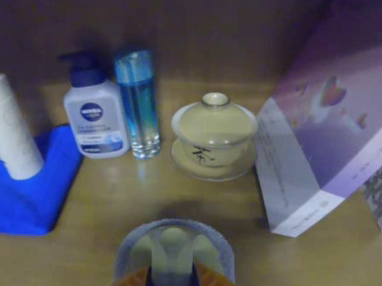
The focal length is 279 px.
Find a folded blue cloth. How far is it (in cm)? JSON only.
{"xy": [16, 192], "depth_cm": 23.9}
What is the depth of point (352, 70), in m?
0.166
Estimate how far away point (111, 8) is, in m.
0.226
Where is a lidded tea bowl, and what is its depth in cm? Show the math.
Position in the image: (214, 133)
Opposite edges: (174, 135), (254, 138)
Apparent span = √((254 - 174)² + (138 - 135)²) = 80 px
Actual span ≈ 7.0 cm
Depth = focal length × actual span / apparent span = 279 × 7.0 / 80 = 24.4 cm
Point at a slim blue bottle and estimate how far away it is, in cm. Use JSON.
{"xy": [137, 100], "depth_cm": 24.8}
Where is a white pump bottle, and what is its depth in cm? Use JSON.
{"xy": [0, 114], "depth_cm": 22.4}
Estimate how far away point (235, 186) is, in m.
0.259
